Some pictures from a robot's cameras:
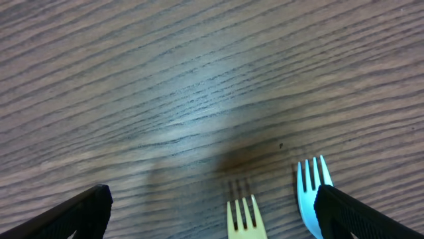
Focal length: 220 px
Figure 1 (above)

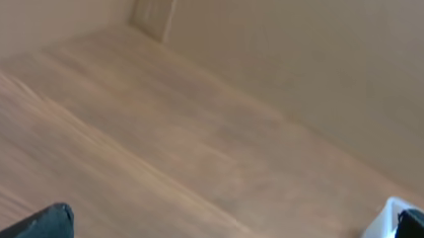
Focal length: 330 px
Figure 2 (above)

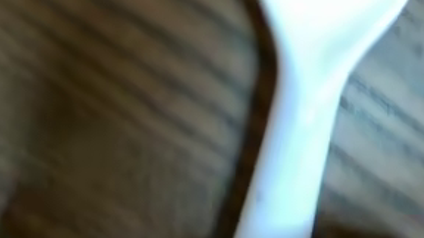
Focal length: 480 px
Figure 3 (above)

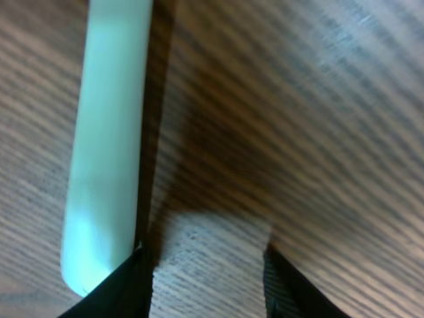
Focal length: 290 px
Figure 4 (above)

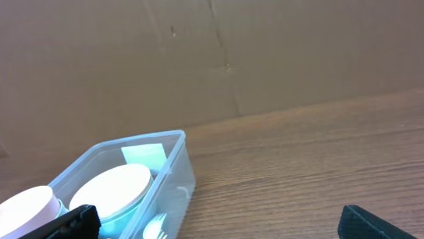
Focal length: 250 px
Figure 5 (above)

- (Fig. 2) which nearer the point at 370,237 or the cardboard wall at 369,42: the point at 370,237
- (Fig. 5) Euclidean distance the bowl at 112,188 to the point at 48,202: 11 centimeters
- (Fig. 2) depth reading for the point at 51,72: 65 centimeters
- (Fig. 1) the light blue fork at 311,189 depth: 14 centimeters
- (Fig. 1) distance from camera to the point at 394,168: 14 centimeters
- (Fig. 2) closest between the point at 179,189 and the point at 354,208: the point at 179,189
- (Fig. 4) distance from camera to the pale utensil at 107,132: 8 centimeters
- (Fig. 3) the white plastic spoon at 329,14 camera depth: 9 centimeters
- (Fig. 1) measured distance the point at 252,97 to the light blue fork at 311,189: 7 centimeters
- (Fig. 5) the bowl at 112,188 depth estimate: 37 centimeters
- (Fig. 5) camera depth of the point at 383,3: 48 centimeters
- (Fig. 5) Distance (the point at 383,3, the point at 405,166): 32 centimeters
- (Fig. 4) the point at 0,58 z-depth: 7 centimeters
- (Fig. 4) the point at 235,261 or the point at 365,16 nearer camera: the point at 365,16
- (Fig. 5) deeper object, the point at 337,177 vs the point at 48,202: the point at 337,177
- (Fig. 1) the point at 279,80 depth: 15 centimeters
